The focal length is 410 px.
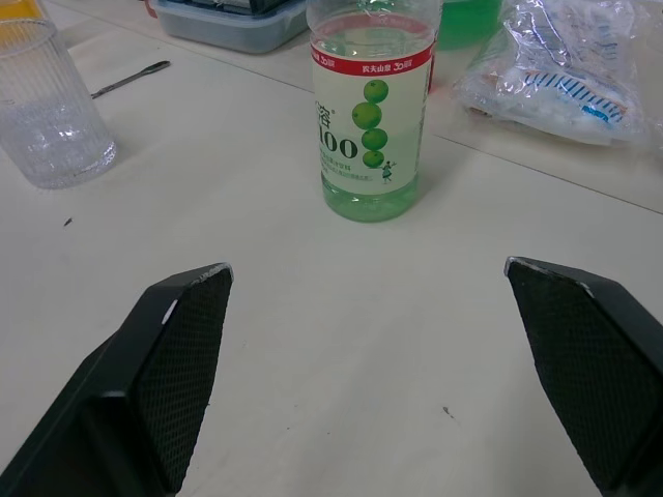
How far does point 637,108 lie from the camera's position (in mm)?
271

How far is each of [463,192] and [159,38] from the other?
16.58 inches

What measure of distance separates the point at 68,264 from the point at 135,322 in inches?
8.68

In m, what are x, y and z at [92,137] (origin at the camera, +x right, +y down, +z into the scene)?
(-0.176, -0.080, 0.299)

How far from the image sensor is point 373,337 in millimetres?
203

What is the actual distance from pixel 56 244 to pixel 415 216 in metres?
0.231

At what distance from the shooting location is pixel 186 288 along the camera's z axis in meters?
0.072

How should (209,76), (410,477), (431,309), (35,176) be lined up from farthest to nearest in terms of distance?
(209,76) > (35,176) > (431,309) > (410,477)

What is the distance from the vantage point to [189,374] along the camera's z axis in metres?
0.074

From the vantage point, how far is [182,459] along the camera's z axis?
7.0 cm

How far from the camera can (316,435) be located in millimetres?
173

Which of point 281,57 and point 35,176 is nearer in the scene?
point 35,176

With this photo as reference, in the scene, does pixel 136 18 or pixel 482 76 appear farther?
pixel 136 18

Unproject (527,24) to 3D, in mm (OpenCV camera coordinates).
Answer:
(165, -186, 338)

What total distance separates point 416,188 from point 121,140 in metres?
0.249

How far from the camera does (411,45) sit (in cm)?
18.9

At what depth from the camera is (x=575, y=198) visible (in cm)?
26.3

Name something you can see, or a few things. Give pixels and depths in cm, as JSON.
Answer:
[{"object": "juice bottle", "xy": [372, 114], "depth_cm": 20.7}]
